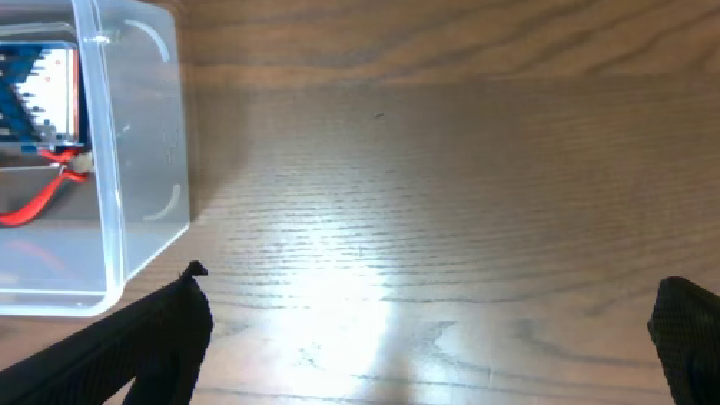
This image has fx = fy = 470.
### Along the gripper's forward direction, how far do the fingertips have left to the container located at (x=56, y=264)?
212 mm

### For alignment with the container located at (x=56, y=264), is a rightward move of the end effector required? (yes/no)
no

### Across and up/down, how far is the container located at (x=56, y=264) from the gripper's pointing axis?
left by 288 mm, then down by 161 mm

